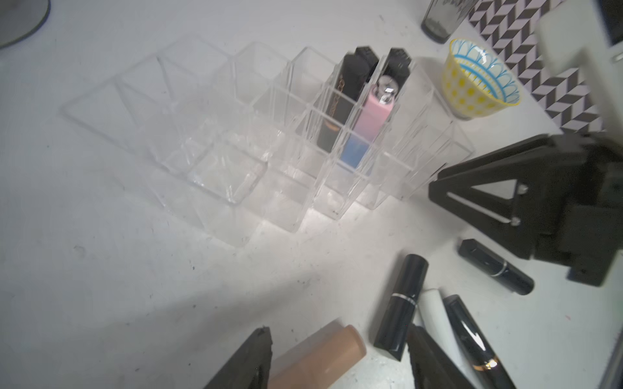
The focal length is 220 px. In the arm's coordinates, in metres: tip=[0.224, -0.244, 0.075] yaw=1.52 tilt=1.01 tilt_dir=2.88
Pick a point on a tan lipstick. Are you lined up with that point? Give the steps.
Tan lipstick: pixel (316, 360)
Where the gripper would land if lowered vertically: (300, 334)
Gap right in the picture ≈ 0.009 m
Gap up in the picture ≈ -0.014 m
Picture right, in the arm's axes = (cos(yaw), sin(yaw)) = (cos(1.52), sin(1.52)) = (0.051, 0.999)
Picture up, in the arm's axes = (-sin(yaw), cos(yaw)) = (-0.999, 0.051)
Move = gap right × picture right + gap up × picture up = 0.009 × (0.051, 0.999) + (-0.014) × (-0.999, 0.051) = (0.014, 0.008) m
New position = tip + move = (0.224, -0.244) + (0.014, 0.008) = (0.238, -0.236) m
Length of the move = √(0.014² + 0.008²) = 0.016 m
Lined up (within 0.02 m)? 0.016 < 0.02, so yes
